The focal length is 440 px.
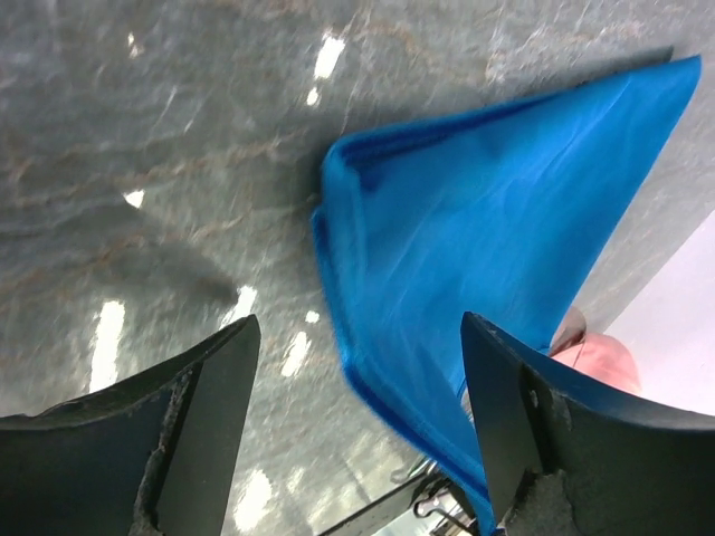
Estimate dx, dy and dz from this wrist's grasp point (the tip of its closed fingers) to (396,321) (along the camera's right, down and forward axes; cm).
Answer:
(1.7, 0.5, 5.6)

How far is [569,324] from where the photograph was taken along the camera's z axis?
0.523 m

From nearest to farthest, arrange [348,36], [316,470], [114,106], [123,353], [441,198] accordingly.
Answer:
1. [114,106]
2. [348,36]
3. [123,353]
4. [441,198]
5. [316,470]

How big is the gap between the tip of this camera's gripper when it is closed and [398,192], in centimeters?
4.7

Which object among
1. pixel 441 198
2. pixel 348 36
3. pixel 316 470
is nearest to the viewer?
pixel 348 36

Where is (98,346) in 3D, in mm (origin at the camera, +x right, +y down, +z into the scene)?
(-78, 23, 127)

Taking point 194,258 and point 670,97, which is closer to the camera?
point 194,258

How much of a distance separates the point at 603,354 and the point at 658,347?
0.686ft

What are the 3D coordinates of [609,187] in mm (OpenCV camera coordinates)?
(152, -51, 269)

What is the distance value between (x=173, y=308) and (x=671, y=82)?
261 mm

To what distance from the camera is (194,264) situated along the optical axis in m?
0.129

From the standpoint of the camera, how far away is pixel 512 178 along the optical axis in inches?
7.53

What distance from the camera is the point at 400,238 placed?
169mm

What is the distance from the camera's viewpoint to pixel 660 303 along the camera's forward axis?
2.322ft

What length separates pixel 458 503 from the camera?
0.640 meters

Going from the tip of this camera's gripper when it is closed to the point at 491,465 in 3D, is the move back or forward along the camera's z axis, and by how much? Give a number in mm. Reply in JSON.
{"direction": "back", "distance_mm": 34}

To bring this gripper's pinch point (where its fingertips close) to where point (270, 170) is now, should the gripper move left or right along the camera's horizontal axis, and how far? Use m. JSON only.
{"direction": "left", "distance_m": 0.025}

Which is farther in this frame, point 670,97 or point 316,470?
point 316,470

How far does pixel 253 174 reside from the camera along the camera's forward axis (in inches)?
4.79

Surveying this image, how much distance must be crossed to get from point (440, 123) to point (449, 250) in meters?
0.069

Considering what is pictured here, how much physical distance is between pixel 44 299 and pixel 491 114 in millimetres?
155

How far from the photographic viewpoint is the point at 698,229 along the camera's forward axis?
0.663 m

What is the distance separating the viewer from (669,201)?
437mm

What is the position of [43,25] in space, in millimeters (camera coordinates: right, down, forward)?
(-56, -43, 76)

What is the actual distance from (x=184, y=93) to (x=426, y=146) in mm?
83
